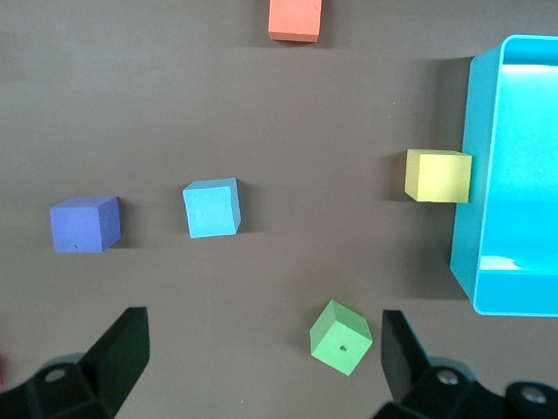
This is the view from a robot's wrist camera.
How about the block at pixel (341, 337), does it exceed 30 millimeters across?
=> yep
